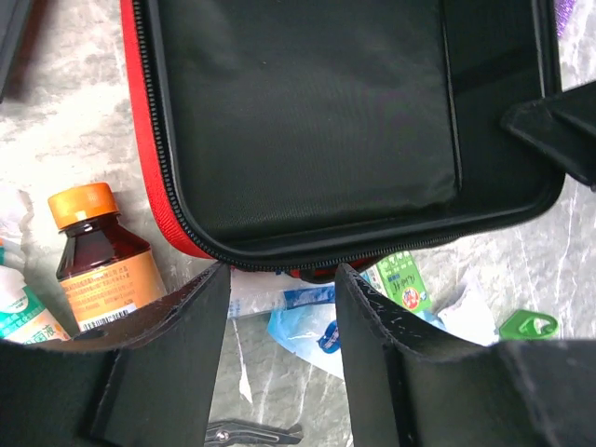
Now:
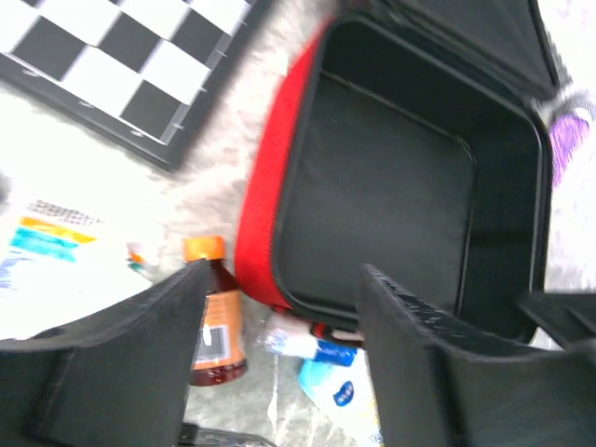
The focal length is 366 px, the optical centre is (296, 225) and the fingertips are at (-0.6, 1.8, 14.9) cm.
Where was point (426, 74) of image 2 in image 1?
out of view
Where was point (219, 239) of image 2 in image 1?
[102, 188]
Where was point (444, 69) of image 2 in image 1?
out of view
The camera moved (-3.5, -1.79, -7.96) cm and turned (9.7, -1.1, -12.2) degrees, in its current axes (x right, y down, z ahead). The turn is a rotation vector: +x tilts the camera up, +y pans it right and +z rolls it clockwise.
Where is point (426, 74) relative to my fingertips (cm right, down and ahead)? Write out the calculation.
Same point in image 1: out of view, so can't triangulate
Depth ~ 30.9 cm
Right of the camera ~ 11.1 cm
Down from the camera ~ -13.0 cm
From the fingertips = (right, down, depth) - fingertips = (11.1, -13.0, 30.9) - (-0.6, 1.8, 14.9) = (11.7, -14.8, 16.0) cm
Would closing now pinch that exact spot? no
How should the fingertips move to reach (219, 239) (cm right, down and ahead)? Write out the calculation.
Same point in image 1: (102, 188)
Lens distortion: small
Without the rotation = (102, 188) rotated by (-9.7, 1.1, 12.2) degrees = (119, 211)
Disparity in x = 119 - 219 = -100 px
Pixels from centre = 119 - 296 = -177 px
Depth = (focal length * move right - pixels from centre * move ahead) / disparity = (366 * (-3.5) - (-177) * (-7.96)) / (-100) = (-1281 - 1408.92) / (-100) = -2689.92 / (-100) = 26.9 cm
Right of the camera = (x - centre x) * depth / focal length = (219 - 296) * 26.9 / 366 = -5.7 cm
Down from the camera = (y - centre y) * depth / focal length = (239 - 225) * 26.9 / 366 = 1.0 cm
From the fingertips = (right, down, depth) - fingertips = (-5.7, 1.0, 26.9) - (-0.6, 1.8, 14.9) = (-5.1, -0.8, 12.0) cm
Would closing now pinch that exact spot? no
